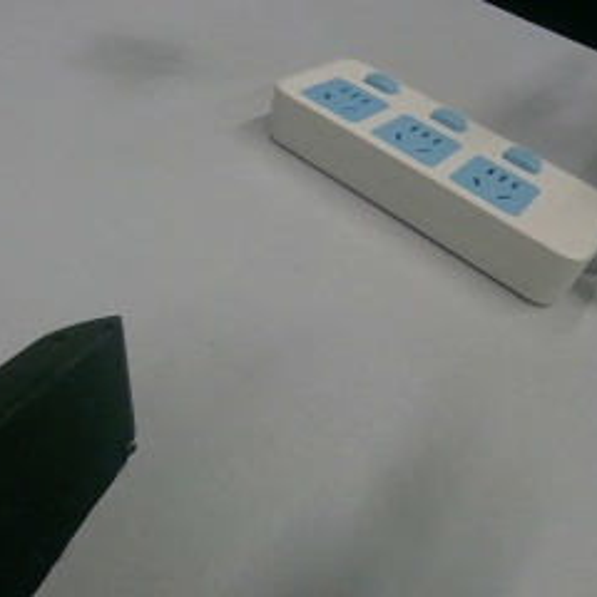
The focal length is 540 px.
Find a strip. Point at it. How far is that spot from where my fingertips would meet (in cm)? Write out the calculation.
Where the fingertips would meet: pixel (389, 334), depth ≈ 11.4 cm
Strip: pixel (439, 167), depth ≈ 23.9 cm
Ahead = object depth - fingertip depth = 23.9 - 11.4 = 12.5 cm
Right of the fingertips ≈ 3.3 cm
Down from the fingertips ≈ -6.5 cm
Total distance = √(ahead² + right² + down²) = √(12.5² + 3.3² + (-6.5)²) = 14.5 cm
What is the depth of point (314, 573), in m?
0.14
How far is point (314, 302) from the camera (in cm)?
20.8
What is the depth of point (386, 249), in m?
0.24
